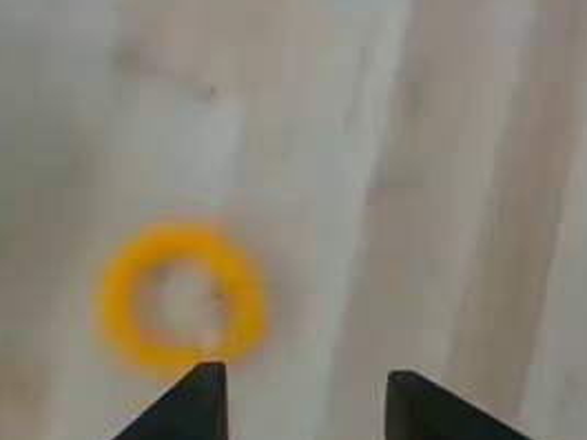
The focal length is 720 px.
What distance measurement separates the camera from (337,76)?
0.258 meters

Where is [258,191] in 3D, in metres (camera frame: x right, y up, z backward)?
(-0.013, 0.010, -0.252)

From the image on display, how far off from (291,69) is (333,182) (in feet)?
0.138

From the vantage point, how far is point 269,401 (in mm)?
258

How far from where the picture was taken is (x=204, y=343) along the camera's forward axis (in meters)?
0.249

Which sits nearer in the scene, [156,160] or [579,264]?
[156,160]

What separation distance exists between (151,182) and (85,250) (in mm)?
32

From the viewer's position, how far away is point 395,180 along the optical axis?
0.880 feet

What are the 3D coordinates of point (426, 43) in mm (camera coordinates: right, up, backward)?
(48, 64, -268)

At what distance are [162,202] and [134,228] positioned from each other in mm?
13

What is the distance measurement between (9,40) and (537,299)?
0.217m

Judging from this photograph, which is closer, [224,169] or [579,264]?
[224,169]

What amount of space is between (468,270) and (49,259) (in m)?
0.156

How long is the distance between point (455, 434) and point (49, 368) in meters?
0.183

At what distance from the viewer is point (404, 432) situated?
95mm

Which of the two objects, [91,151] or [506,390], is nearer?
[91,151]

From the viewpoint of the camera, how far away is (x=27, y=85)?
22.6cm

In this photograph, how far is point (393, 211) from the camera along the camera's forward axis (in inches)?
10.59

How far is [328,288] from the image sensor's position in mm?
263

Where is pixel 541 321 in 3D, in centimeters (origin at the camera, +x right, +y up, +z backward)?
(10.0, -4.1, -29.3)

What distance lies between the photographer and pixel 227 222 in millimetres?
249
